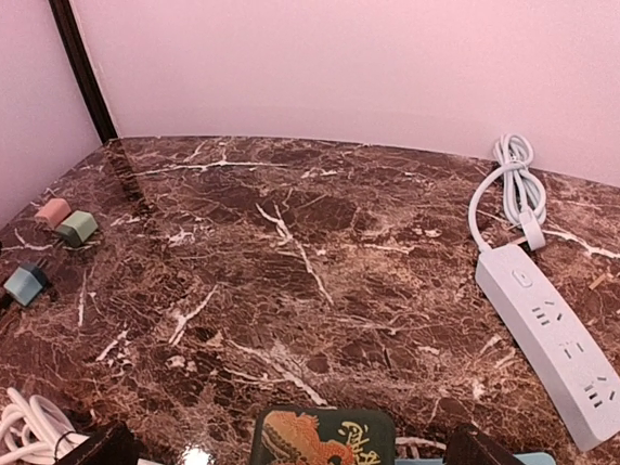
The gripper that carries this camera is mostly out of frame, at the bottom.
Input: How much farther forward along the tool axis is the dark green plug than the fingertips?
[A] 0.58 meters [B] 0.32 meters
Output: [B]
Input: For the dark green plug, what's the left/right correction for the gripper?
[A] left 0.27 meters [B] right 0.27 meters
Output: [A]
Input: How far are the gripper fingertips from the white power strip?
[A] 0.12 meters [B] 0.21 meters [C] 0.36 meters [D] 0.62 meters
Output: [B]
